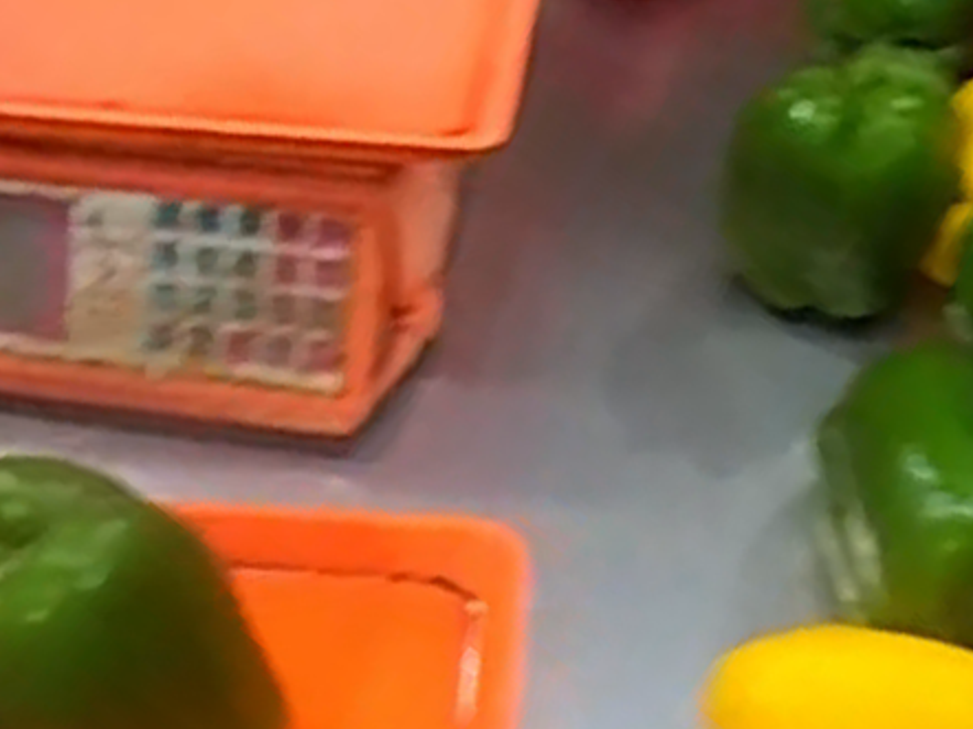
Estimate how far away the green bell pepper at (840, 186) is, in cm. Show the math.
Endpoints: (843, 54), (843, 325)
True size: about 11.0 cm
Apparent size = 325 - 54 = 271 px
Focal length: about 1700 px
Depth = focal length * true size / apparent size = 1700 * 11.0 / 271 = 69.0 cm
